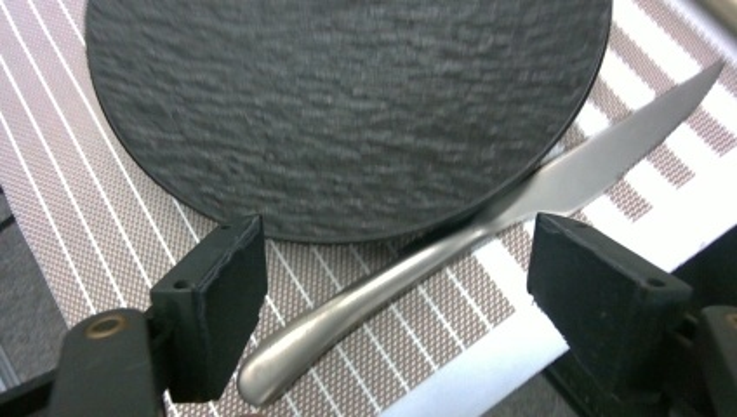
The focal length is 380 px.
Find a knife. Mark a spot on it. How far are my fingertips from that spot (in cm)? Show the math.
Where the fingertips would meet: at (400, 233), depth ≈ 11.4 cm
Knife: at (452, 252), depth ≈ 15.0 cm
Ahead = object depth - fingertip depth = 15.0 - 11.4 = 3.6 cm
Right of the fingertips ≈ 2.4 cm
Down from the fingertips ≈ 1.0 cm
Total distance = sqrt(ahead^2 + right^2 + down^2) = sqrt(3.6^2 + 2.4^2 + 1.0^2) = 4.4 cm
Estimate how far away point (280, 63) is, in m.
0.16
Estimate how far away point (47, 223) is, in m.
0.16
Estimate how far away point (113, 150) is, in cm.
17.0
